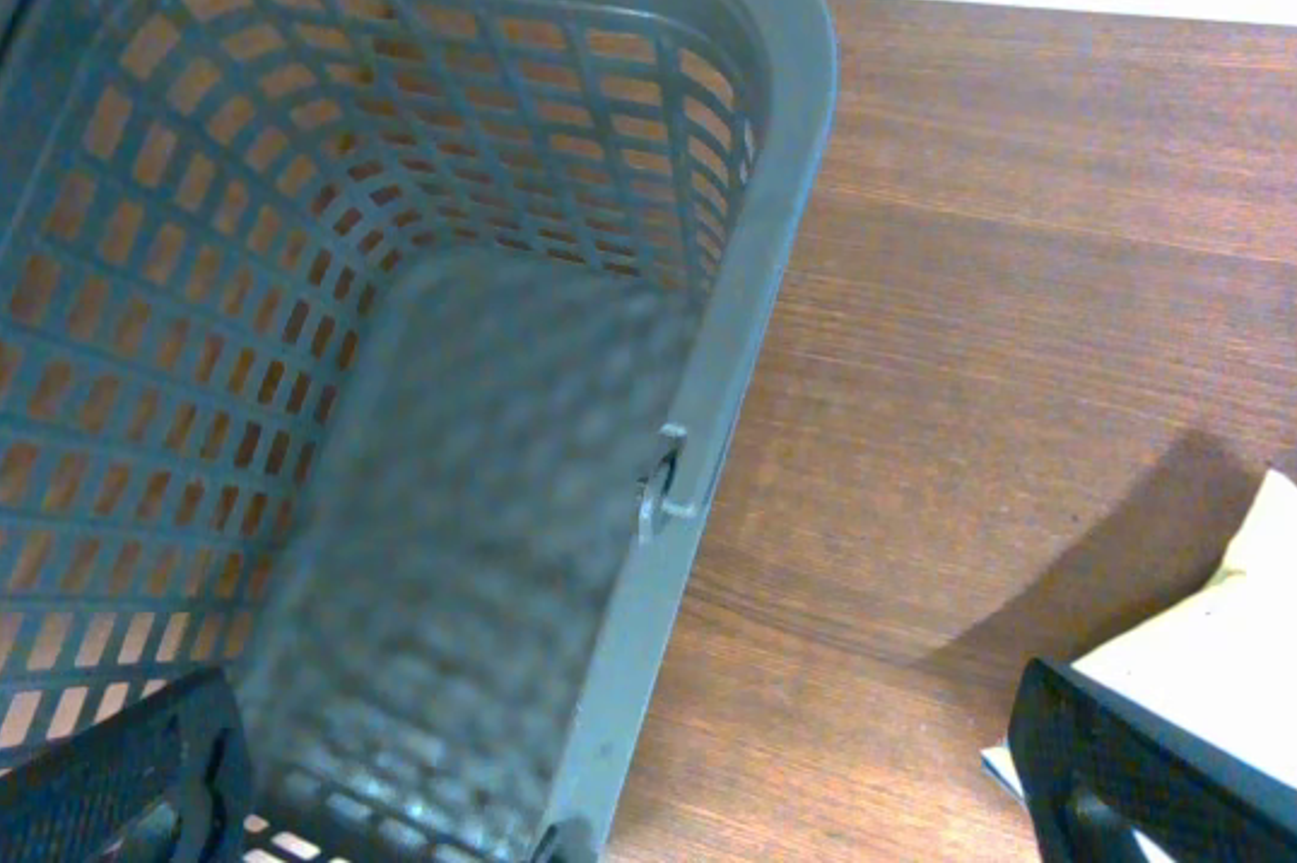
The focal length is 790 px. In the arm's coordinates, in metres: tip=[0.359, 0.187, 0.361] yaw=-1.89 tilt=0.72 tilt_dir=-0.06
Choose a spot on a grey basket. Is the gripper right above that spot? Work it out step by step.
Grey basket: pixel (326, 251)
Where the gripper would land: (765, 640)
Gap right in the image: about -0.244 m
Gap up in the image: about 0.218 m
Image right, in the arm's axes = (cos(yaw), sin(yaw)) = (cos(-1.89), sin(-1.89)) = (-0.314, -0.949)
Image up, in the arm's axes = (-sin(yaw), cos(yaw)) = (0.949, -0.314)
Move = gap right * image right + gap up * image up = -0.244 * (-0.314, -0.949) + 0.218 * (0.949, -0.314) = (0.283, 0.163) m
Target = tip + move = (0.359, 0.187) + (0.283, 0.163) = (0.642, 0.350) m
Distance to move = sqrt(0.283^2 + 0.163^2) = 0.327 m
Lined up (within 0.02 m)? 0.327 >= 0.02, so no
